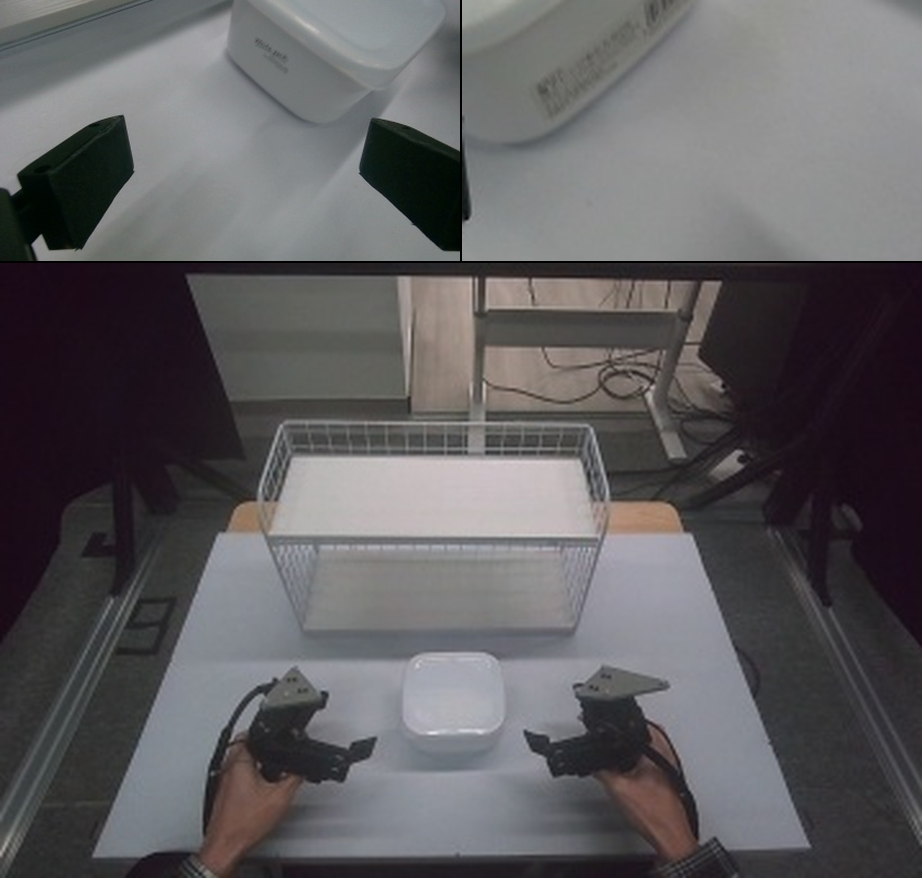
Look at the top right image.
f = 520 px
Question: How much distance separates the camera from the spot at pixel column 753, row 115?
Answer: 6.7 inches

Question: Camera-to-spot at pixel column 822, row 15 range?
Answer: 7.5 inches

Question: In this picture, how far from the camera is the spot at pixel column 844, row 151?
Answer: 6.4 inches

Question: What depth does the camera see the spot at pixel column 820, row 257 at?
Answer: 5.8 inches

Question: Camera-to-spot at pixel column 803, row 10 range?
Answer: 7.5 inches

Question: From the camera, how far is the spot at pixel column 597, row 253?
Answer: 5.9 inches

